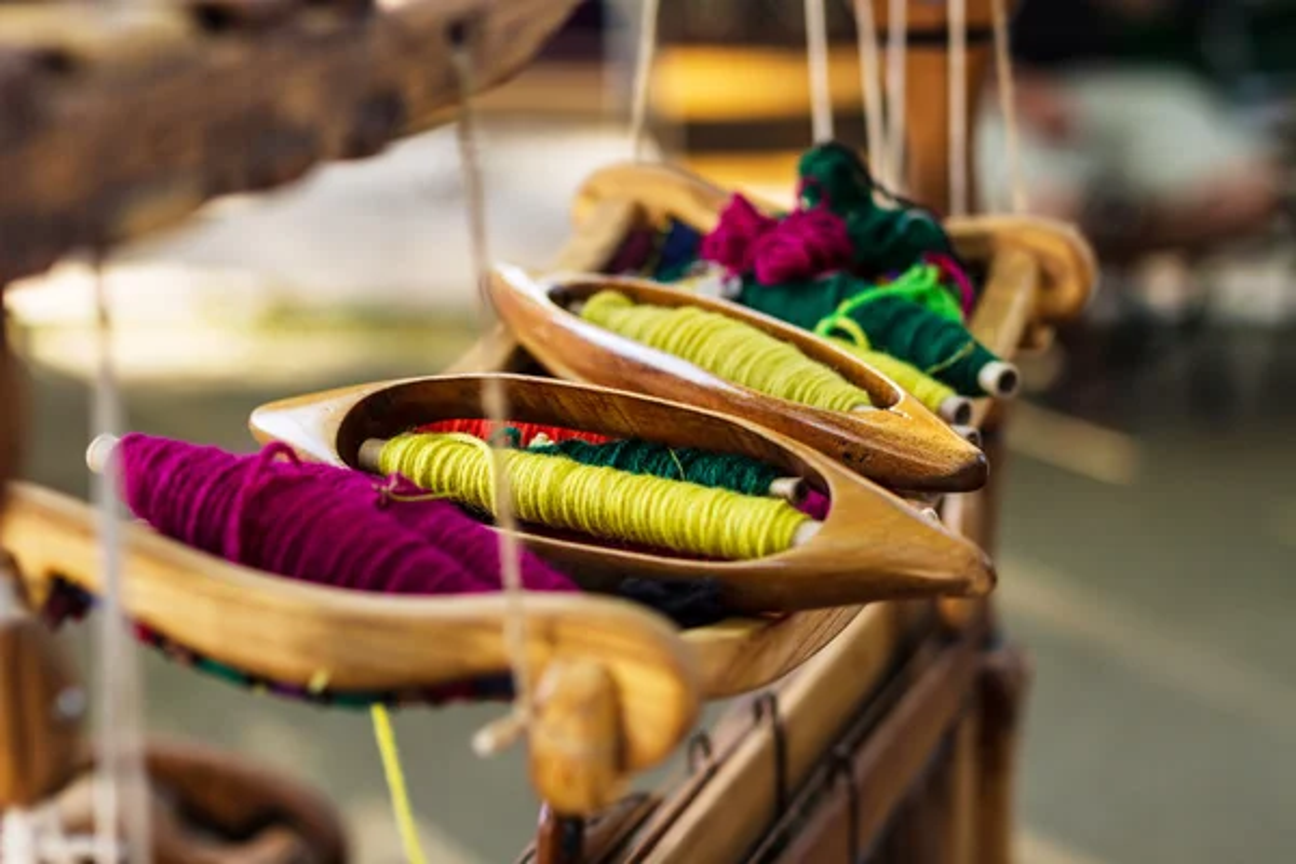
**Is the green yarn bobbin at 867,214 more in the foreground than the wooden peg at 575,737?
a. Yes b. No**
b.

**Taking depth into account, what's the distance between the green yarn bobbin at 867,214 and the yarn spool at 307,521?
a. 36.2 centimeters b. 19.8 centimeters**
a.

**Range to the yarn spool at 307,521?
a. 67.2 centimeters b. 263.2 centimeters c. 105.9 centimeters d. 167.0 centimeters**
a.

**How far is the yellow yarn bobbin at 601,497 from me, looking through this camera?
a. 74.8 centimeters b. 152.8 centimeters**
a.

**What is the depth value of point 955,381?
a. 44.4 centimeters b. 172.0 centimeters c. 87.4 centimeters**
c.

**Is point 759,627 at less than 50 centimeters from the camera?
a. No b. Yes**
a.

